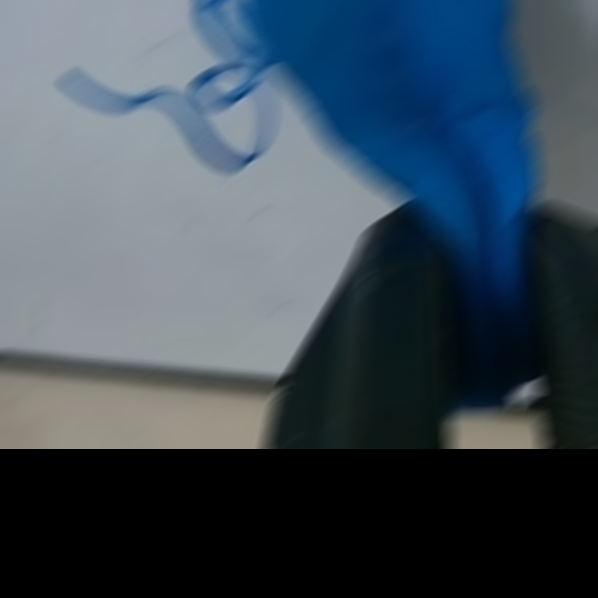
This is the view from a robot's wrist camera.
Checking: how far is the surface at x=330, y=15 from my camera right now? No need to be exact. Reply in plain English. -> The estimated depth of the surface at x=330, y=15 from the camera is 9 cm.
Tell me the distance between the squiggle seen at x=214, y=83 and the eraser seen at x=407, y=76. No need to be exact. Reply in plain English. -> The direct distance between the squiggle seen at x=214, y=83 and the eraser seen at x=407, y=76 works out to 5 cm.
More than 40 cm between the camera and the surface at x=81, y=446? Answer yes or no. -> no
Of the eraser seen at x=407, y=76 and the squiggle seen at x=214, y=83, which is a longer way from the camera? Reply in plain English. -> Of the eraser seen at x=407, y=76 and the squiggle seen at x=214, y=83, the one sitting further away is the squiggle.
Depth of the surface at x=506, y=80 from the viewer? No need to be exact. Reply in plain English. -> The distance from the camera to the surface at x=506, y=80 is 9 cm.
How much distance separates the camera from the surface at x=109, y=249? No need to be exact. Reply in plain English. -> The surface at x=109, y=249 lies at roughly 16 cm from the camera.
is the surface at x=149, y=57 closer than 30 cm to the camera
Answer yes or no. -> yes
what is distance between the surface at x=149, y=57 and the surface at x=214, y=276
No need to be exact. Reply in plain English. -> The straight-line distance between the surface at x=149, y=57 and the surface at x=214, y=276 is 5 cm.
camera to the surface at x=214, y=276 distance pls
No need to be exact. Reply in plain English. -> The camera sees the surface at x=214, y=276 at a depth of 16 cm.
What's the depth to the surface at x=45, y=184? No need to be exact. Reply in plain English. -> In camera coordinates, the surface at x=45, y=184 has a depth of 15 cm.
